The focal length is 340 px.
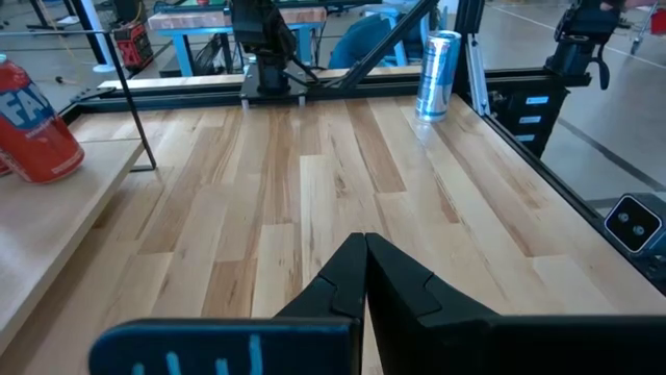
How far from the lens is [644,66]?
3685 millimetres

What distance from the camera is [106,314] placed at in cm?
28.8

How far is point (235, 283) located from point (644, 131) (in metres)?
3.30

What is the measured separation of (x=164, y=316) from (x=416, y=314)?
29.0 cm

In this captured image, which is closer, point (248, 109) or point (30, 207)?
point (30, 207)

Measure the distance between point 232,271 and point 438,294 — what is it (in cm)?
29.1

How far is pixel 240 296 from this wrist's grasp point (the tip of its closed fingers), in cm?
22.6

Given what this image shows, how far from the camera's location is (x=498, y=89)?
0.70 meters

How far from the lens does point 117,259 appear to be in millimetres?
338

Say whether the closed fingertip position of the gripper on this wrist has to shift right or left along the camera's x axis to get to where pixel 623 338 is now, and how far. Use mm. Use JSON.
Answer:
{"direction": "right", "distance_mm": 20}

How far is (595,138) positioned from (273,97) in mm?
2709

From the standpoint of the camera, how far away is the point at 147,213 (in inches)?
15.65

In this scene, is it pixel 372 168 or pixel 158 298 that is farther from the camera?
pixel 372 168

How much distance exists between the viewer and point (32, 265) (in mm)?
275

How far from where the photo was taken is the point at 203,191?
431 millimetres

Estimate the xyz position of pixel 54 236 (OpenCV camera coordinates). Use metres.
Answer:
(-0.255, 0.042, 0.302)

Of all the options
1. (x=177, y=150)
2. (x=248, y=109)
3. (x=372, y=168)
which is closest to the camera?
(x=372, y=168)

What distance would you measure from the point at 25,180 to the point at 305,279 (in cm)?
33.4

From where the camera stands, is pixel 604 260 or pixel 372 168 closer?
pixel 604 260

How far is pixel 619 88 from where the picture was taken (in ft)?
10.52

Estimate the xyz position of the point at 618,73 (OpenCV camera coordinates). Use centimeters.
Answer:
(299.5, -123.8, 352.6)

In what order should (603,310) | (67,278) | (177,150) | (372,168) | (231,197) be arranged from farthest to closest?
(177,150)
(372,168)
(231,197)
(67,278)
(603,310)

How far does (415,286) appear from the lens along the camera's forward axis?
6.9 centimetres

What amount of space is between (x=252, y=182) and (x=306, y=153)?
99 millimetres

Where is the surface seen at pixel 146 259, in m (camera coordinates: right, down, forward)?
(-0.191, 0.070, 0.338)

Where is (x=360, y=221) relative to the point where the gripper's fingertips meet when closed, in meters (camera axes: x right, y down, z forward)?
(0.018, 0.015, 0.269)

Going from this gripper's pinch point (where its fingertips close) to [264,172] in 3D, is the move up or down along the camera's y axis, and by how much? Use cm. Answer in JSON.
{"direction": "up", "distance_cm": 4.4}
